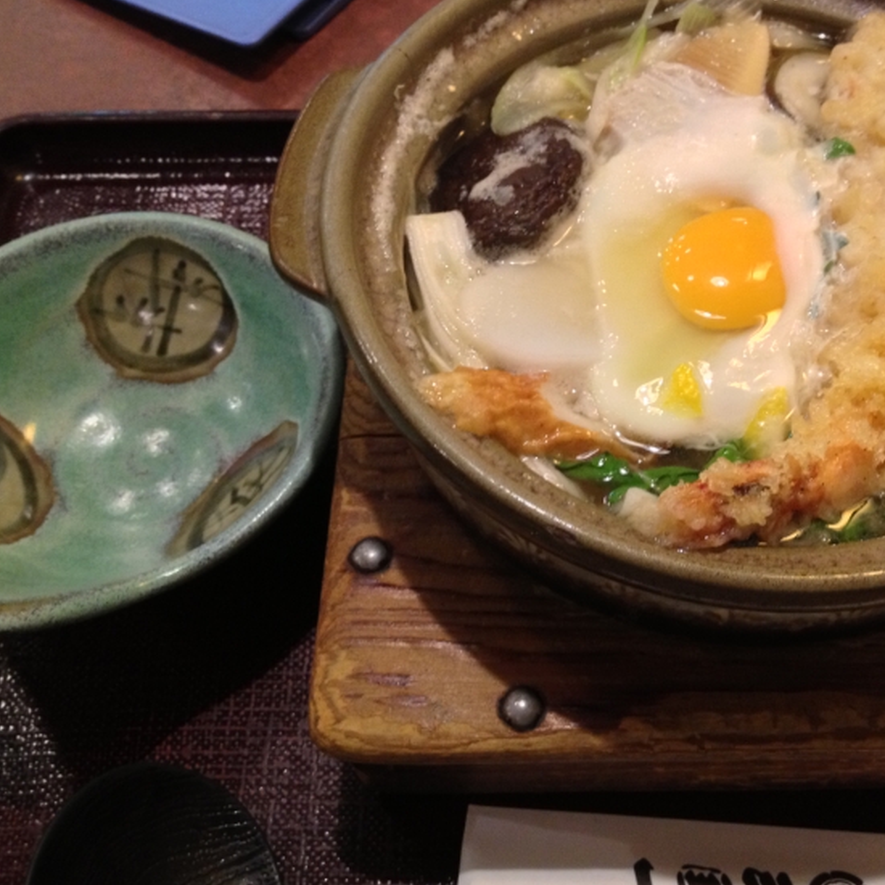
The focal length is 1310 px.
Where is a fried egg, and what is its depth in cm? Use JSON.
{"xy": [700, 269], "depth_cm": 31.5}
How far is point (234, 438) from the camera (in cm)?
39.1
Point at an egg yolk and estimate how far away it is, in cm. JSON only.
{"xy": [724, 269], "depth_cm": 31.5}
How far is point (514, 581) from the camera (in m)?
0.313
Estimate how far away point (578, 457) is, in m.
0.289
